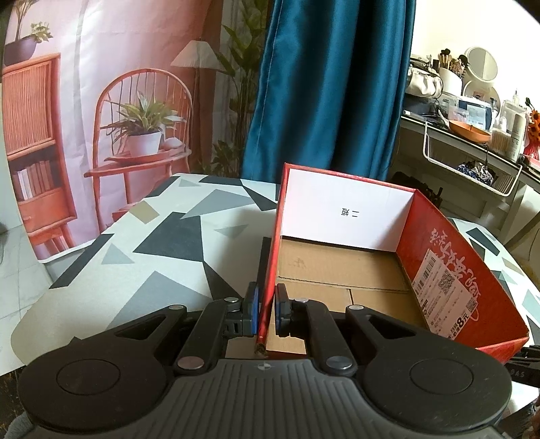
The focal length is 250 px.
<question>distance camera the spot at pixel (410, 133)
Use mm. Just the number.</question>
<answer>1107</answer>
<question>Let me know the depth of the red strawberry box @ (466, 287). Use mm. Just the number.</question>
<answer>211</answer>
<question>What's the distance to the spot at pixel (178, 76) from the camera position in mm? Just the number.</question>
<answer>832</answer>
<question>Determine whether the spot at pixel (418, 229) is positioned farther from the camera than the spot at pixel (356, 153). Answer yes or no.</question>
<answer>no</answer>
